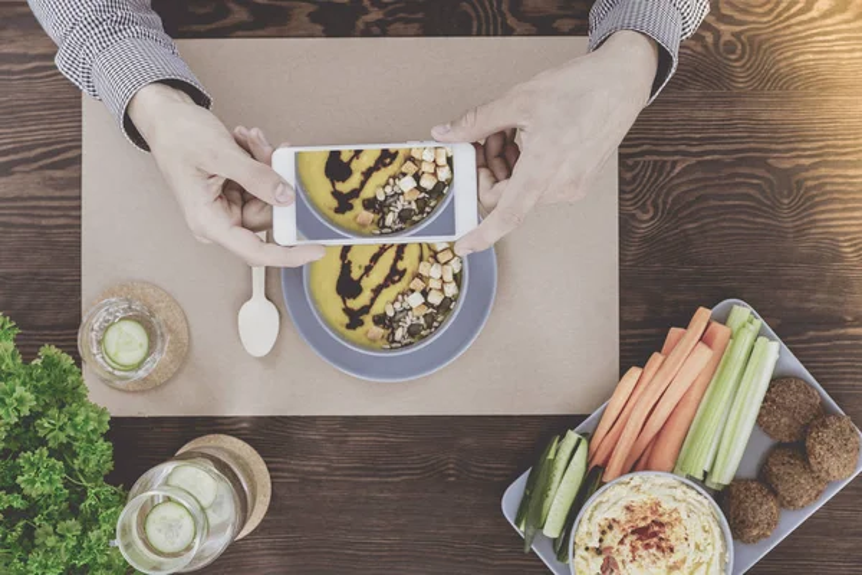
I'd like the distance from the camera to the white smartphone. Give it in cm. Roughly 84.1 cm
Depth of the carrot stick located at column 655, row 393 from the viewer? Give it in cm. Roughly 90.7 cm
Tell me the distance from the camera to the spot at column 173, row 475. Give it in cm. Roughly 85.9 cm
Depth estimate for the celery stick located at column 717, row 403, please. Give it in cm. Roughly 91.1 cm
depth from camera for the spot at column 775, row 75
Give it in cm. Roughly 92.8 cm
